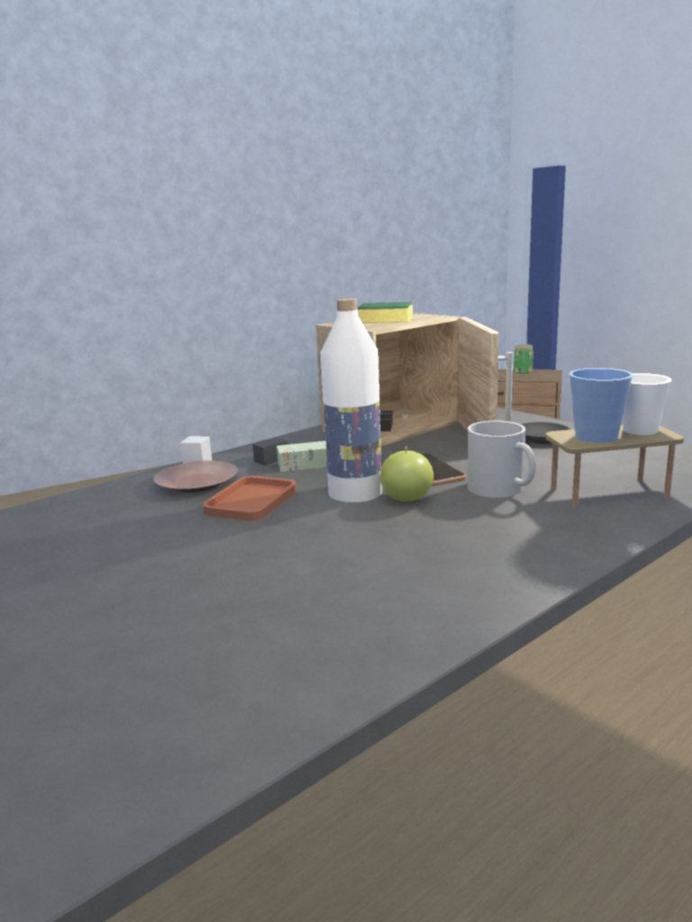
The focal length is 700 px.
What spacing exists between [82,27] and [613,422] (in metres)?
3.341

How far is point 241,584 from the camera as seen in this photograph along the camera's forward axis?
34.23 inches

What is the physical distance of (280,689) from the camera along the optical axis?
66.9 cm

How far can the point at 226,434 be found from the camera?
13.347 feet

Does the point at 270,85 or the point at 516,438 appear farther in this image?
the point at 270,85

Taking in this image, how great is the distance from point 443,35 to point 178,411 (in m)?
2.636

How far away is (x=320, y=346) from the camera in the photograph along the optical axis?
1439mm

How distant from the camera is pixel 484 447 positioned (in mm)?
1084

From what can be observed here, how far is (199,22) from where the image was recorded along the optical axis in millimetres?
3437

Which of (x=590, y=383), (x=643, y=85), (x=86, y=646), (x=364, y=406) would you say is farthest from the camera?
(x=643, y=85)

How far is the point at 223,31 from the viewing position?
349.5 cm

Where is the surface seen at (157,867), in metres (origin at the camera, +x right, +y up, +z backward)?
(-0.135, -0.290, -0.500)

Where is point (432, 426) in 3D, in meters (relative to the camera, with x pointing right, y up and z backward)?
(0.182, 0.073, -1.484)

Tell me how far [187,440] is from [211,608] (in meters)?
0.547

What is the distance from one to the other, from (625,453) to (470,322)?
1.244 ft

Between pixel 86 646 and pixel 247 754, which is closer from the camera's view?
pixel 247 754

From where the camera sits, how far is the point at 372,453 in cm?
109.8
